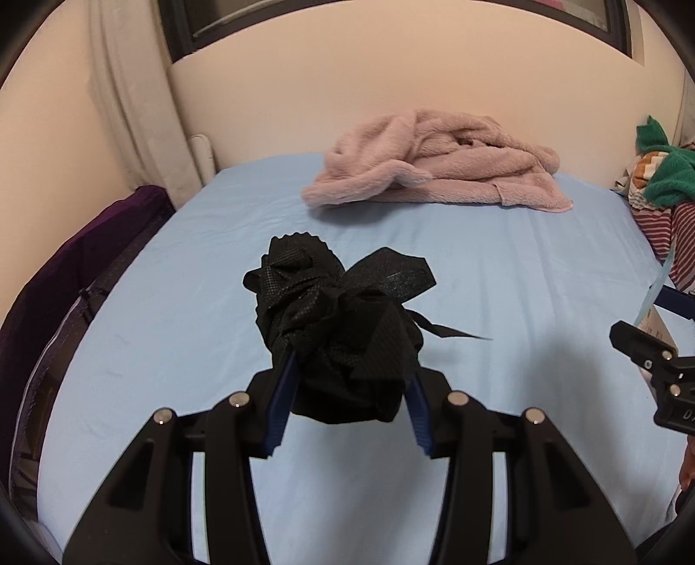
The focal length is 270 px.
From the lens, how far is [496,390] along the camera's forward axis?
0.255 m

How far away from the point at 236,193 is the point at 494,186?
2.119ft

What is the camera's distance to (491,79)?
1.508 ft

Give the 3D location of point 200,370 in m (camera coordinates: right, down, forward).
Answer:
(-0.213, 0.125, 0.322)

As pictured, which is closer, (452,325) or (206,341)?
(452,325)

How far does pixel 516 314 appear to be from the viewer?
1.026ft

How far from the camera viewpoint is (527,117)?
0.495m

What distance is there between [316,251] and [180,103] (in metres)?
1.052

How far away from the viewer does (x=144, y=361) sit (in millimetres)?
340

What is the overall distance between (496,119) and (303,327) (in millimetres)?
749

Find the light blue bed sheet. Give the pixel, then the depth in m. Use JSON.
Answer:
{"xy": [521, 270], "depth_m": 0.358}

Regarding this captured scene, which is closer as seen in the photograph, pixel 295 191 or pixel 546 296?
pixel 546 296

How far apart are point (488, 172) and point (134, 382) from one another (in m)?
0.782

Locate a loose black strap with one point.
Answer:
(447, 332)

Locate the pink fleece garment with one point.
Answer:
(434, 173)

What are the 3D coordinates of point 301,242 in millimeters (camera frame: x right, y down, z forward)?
(-28, -24, 153)

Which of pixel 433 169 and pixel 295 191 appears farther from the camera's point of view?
pixel 295 191

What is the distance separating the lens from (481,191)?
1.494 feet

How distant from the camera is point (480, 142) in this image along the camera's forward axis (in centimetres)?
48.7

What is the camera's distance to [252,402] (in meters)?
0.074
